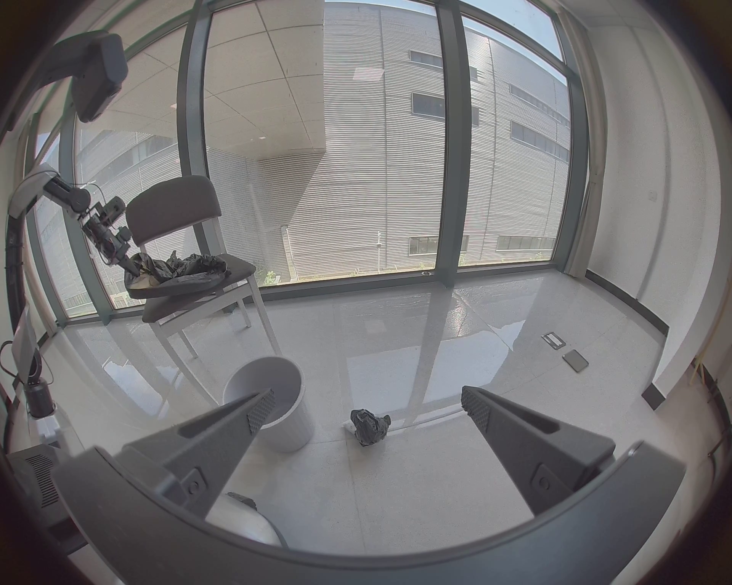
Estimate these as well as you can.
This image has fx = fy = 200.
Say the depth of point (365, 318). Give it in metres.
1.037
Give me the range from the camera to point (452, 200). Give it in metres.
1.079
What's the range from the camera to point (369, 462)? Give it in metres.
0.454
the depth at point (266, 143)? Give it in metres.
0.837
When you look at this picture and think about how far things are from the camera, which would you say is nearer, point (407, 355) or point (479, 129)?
point (407, 355)
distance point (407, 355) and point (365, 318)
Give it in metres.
0.315
